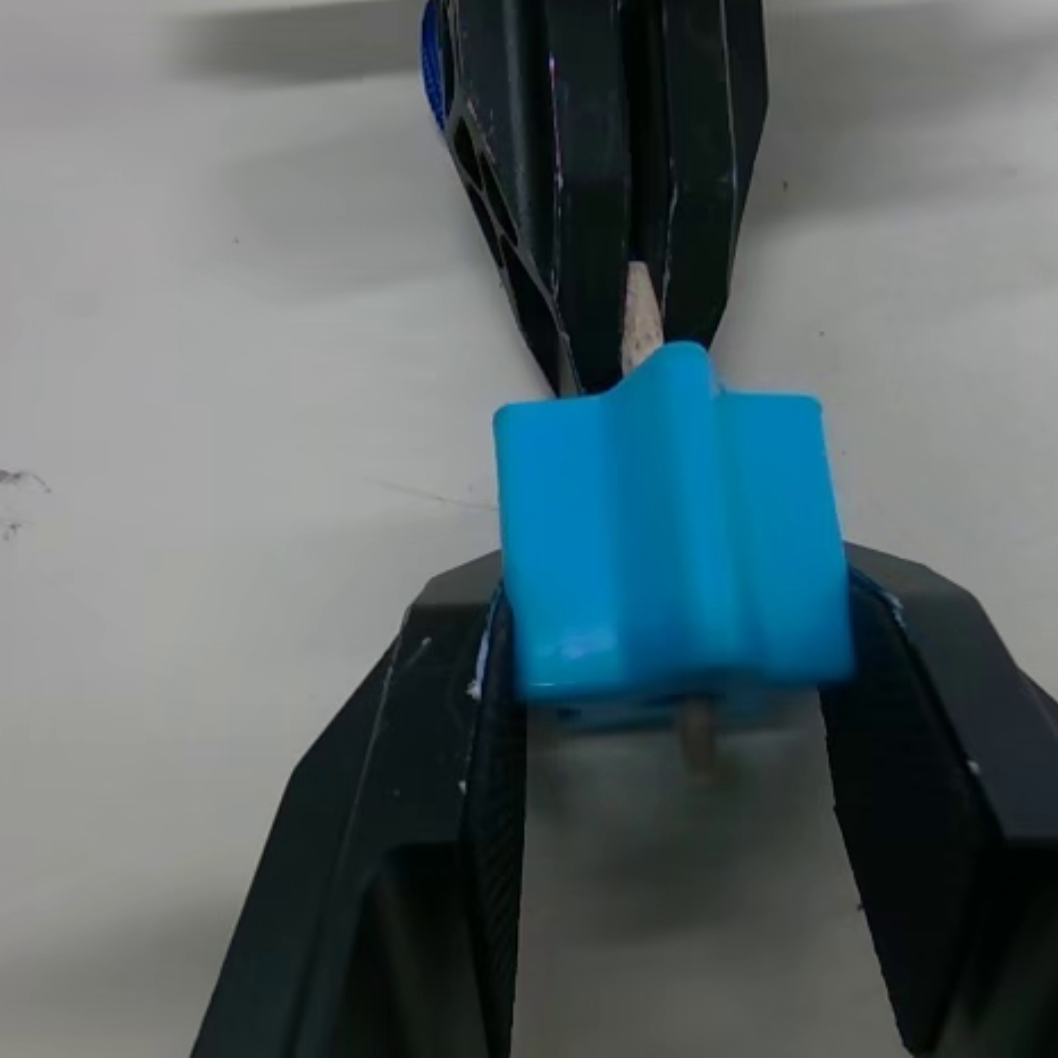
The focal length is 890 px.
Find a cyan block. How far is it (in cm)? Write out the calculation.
Position in the image: (675, 564)
Edge pixels: (654, 352), (688, 693)
Size in pixels = √((688 - 654)² + (693 - 352)²) = 343 px
Real size ≈ 3.0 cm
Depth = focal length · real size / size in pixels = 890 · 3.0 / 343 = 7.8 cm
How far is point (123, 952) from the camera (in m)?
0.09
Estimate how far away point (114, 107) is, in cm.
13.2
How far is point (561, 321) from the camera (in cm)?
9.3
